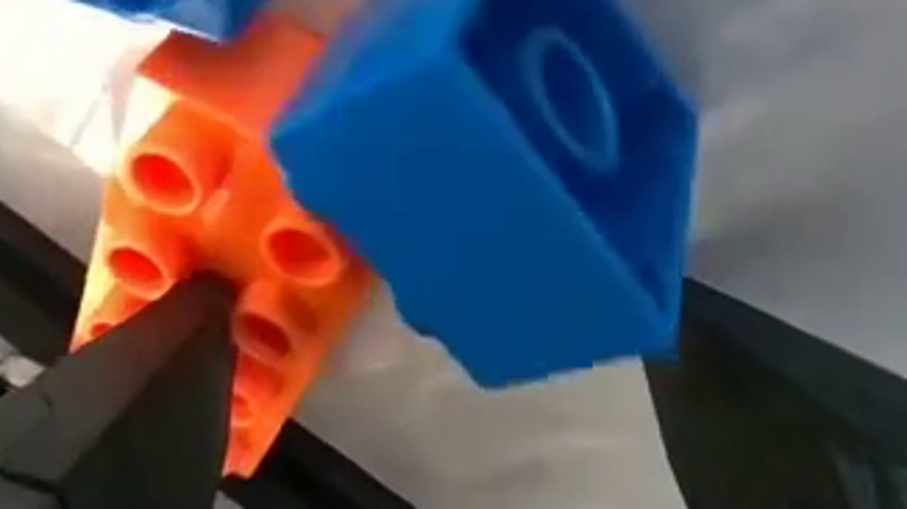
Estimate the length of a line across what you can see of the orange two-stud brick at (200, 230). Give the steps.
Real size: about 3.1 cm
Opposite edges: (105, 204), (370, 278)
Apparent size = sqrt((370 - 105)^2 + (278 - 204)^2) = 275 px
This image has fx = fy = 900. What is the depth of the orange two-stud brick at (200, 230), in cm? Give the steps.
Depth = focal length * real size / apparent size = 900 * 3.1 / 275 = 10.1 cm
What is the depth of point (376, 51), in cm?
6.8
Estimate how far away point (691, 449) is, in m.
0.09
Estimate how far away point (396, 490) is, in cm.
15.2
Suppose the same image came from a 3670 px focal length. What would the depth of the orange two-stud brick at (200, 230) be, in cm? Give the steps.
Depth = focal length * real size / apparent size = 3670 * 3.1 / 275 = 41.4 cm
